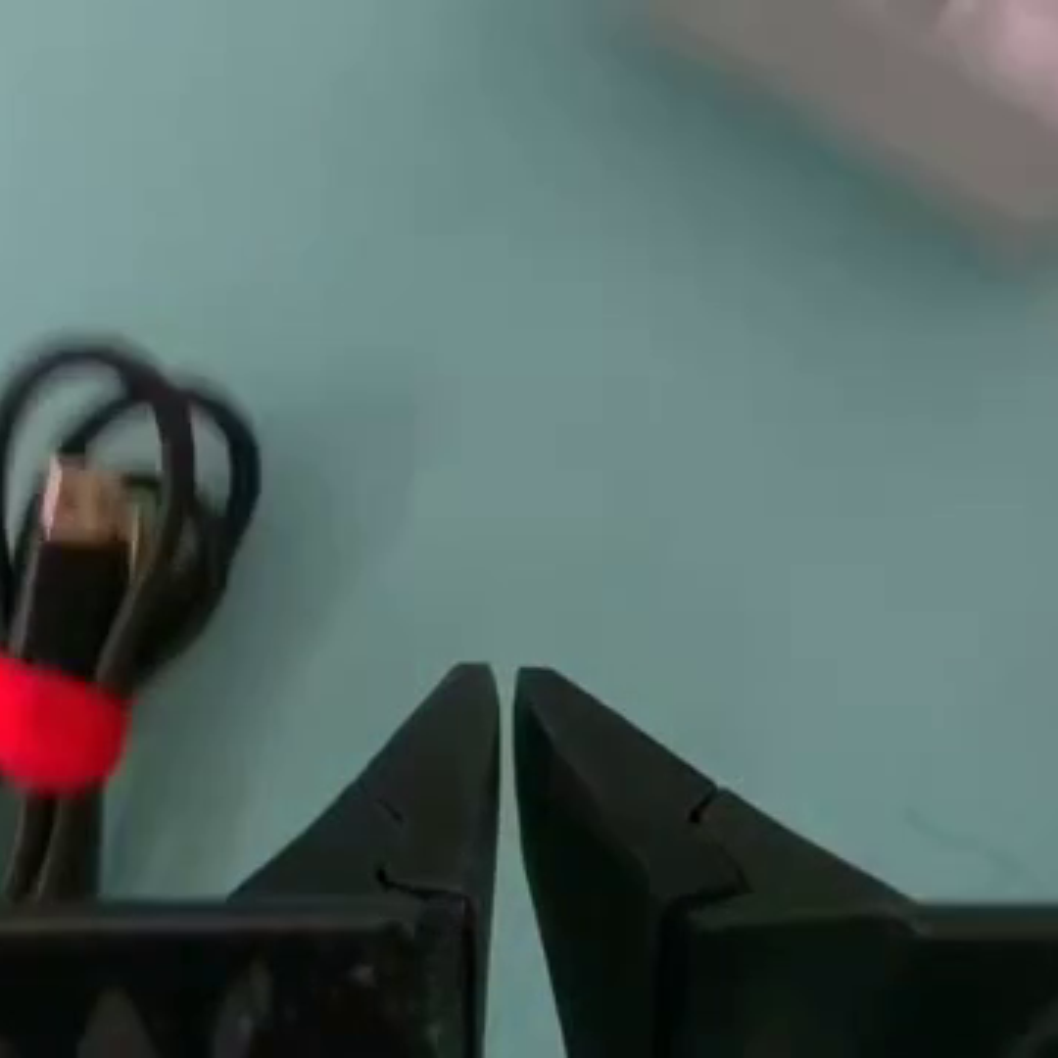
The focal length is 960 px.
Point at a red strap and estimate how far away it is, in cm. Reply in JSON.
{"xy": [45, 721], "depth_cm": 16.3}
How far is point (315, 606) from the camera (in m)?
0.191
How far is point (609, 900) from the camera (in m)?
0.072
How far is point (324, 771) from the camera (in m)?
0.193
